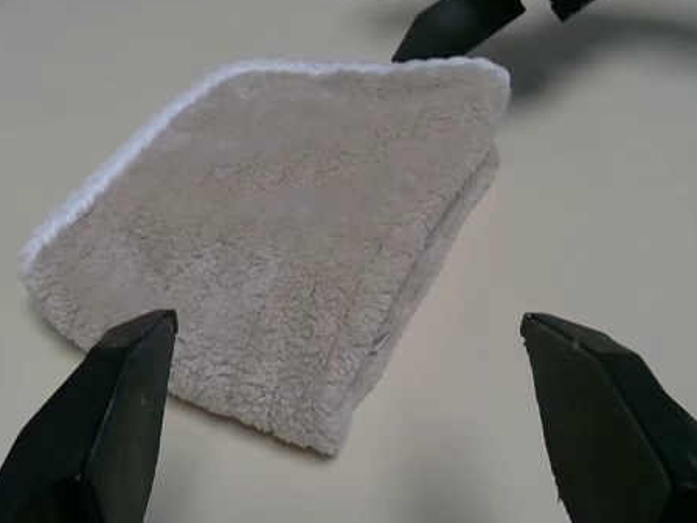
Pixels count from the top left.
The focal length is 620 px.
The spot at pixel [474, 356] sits 8.6 inches from the camera.
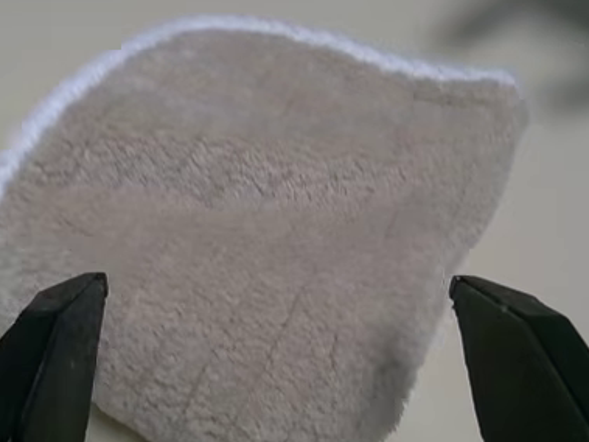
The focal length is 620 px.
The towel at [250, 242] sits 7.6 inches from the camera.
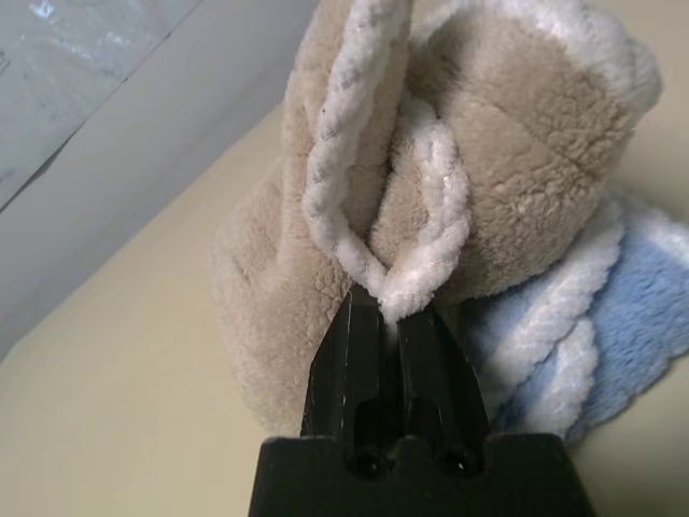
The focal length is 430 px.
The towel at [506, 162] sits 4.0 inches from the camera.
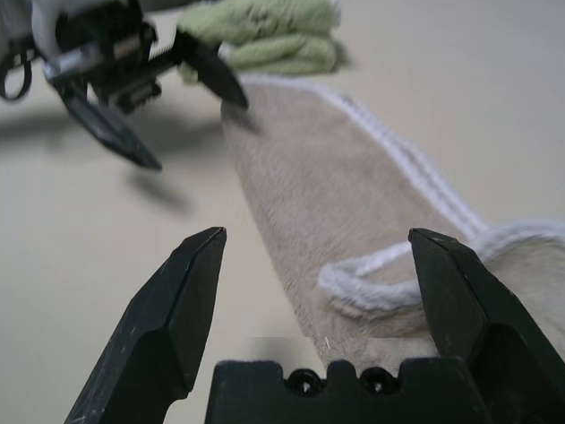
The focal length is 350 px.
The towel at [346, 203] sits 8.9 inches from the camera.
